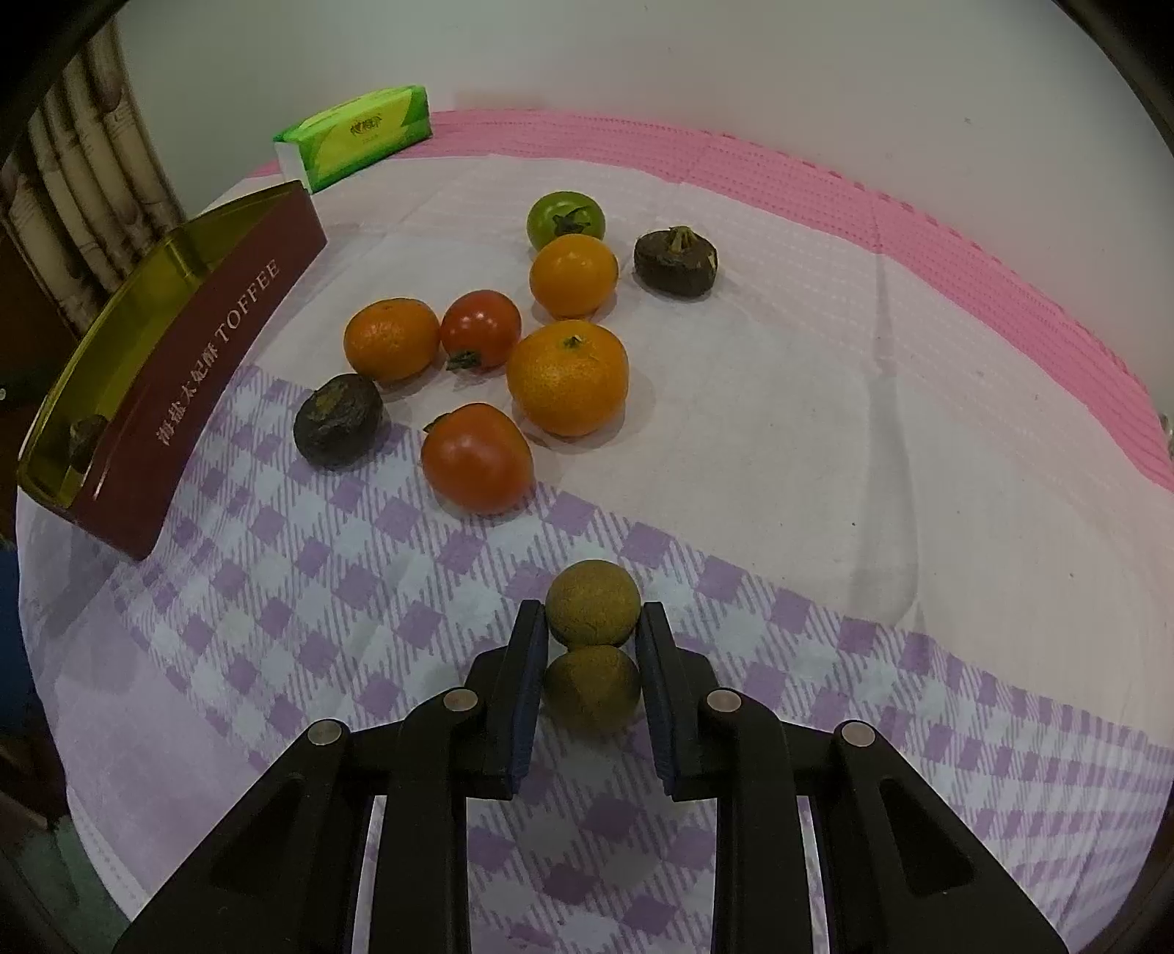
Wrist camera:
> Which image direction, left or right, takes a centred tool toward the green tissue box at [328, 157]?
left
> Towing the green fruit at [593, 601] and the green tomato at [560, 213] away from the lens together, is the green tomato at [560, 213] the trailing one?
no
